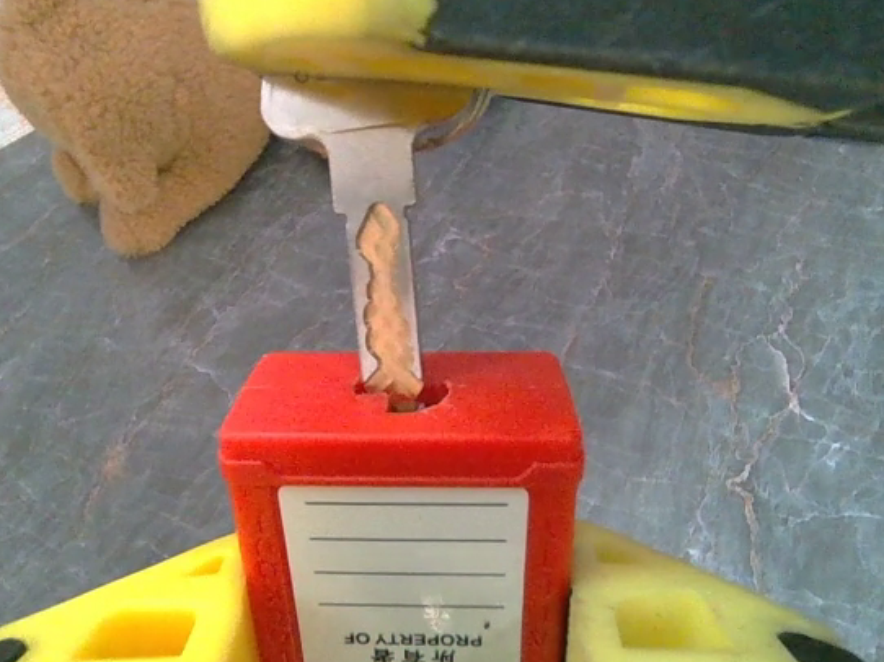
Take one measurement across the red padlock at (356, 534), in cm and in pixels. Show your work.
True span ≈ 3.8 cm
Endpoints: (237, 534), (573, 534)
Apparent span = 573 - 237 = 336 px
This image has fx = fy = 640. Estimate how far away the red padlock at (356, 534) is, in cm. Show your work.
Depth = focal length × true span / apparent span = 640 × 3.8 / 336 = 7.2 cm
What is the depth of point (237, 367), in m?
0.332
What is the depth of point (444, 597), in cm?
7.3
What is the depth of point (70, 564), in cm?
27.6
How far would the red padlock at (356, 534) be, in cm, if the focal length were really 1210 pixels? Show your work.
Depth = focal length × true span / apparent span = 1210 × 3.8 / 336 = 13.7 cm
